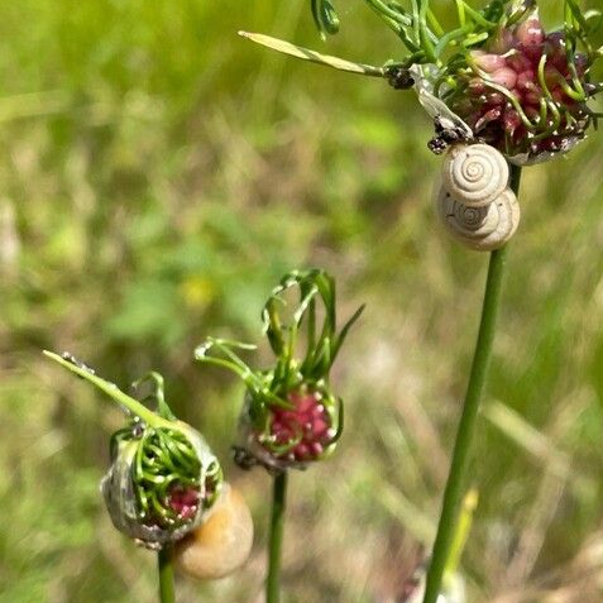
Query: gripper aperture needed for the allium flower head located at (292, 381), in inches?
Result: ~1.0in.
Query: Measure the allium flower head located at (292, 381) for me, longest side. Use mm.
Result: ~36mm.
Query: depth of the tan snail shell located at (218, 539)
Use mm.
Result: ~299mm.
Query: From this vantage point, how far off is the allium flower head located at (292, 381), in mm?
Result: ~307mm.
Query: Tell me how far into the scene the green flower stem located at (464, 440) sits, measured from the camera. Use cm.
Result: ~28.8cm.
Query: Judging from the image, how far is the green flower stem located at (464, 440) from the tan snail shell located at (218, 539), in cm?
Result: ~4.7cm.
